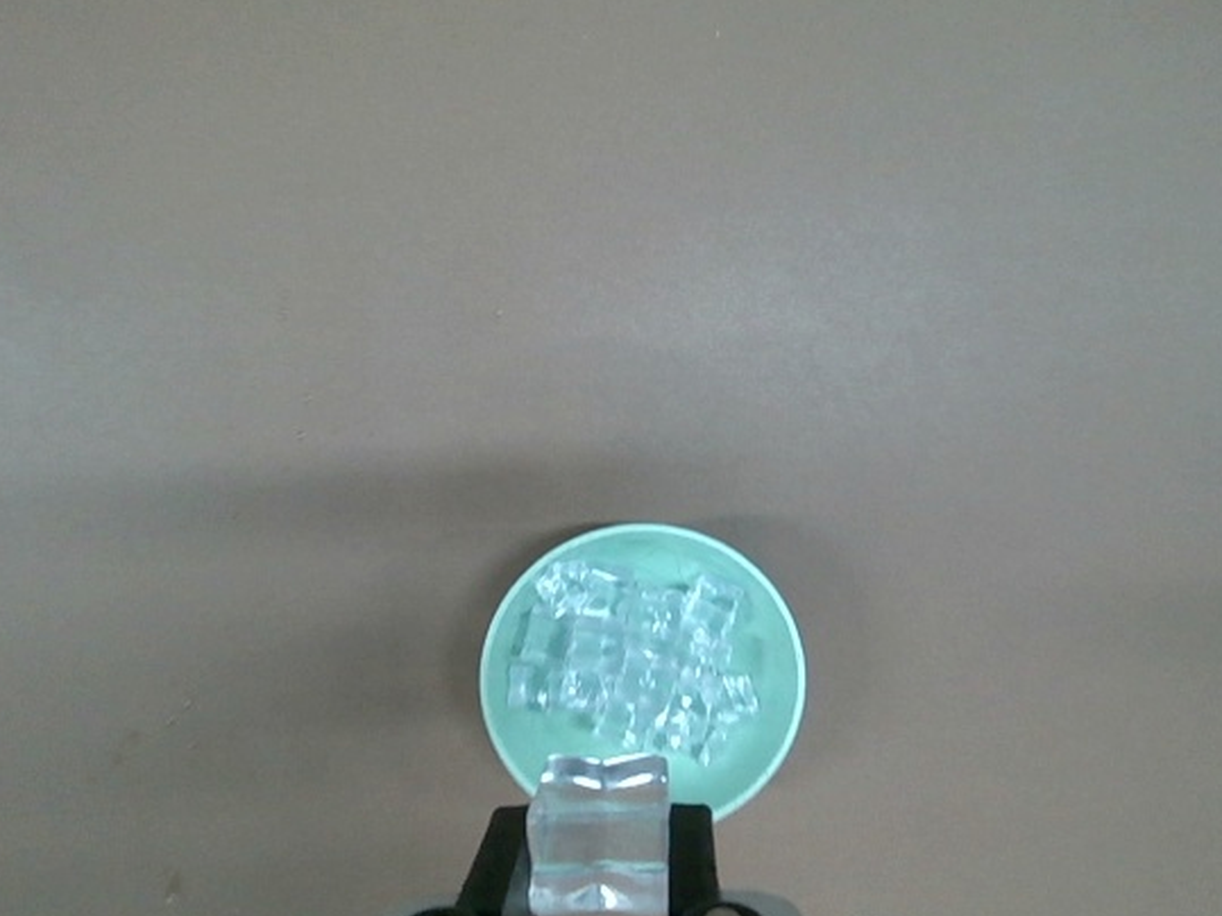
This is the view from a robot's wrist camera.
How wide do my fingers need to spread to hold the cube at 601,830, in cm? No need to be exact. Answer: Approximately 2 cm.
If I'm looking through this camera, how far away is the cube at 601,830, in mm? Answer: Approximately 146 mm.
